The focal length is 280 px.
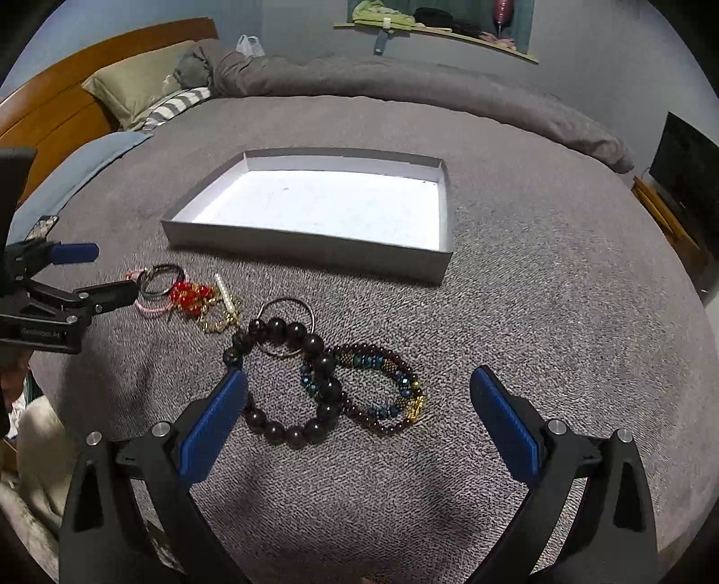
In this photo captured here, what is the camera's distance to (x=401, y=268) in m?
0.212

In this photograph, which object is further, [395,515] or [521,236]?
[521,236]

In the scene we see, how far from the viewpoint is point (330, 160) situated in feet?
1.124

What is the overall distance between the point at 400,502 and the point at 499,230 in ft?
0.905

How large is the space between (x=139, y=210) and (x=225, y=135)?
0.292 m

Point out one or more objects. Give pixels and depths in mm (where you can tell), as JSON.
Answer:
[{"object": "big dark bead bracelet", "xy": [292, 390]}, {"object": "pearl hair clip", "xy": [226, 294], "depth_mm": 199}, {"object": "grey blanket", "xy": [561, 314], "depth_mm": 195}, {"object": "thin metal ring", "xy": [312, 315]}, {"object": "box", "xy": [310, 263], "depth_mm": 233}]

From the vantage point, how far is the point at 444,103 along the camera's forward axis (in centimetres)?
63.0

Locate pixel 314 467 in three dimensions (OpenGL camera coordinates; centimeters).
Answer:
(-2.5, -10.6, -14.4)

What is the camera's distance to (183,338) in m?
0.185

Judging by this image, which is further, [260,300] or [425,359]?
[260,300]

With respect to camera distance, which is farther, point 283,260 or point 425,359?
point 283,260

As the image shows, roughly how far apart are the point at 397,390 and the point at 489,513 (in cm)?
10.9

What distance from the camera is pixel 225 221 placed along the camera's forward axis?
0.936ft

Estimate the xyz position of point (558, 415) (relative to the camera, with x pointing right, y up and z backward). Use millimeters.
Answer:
(149, -89, -148)

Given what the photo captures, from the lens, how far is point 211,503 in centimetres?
12.1

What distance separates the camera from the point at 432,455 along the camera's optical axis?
0.147 meters

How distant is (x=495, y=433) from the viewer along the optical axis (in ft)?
0.273

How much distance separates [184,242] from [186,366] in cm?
14.2
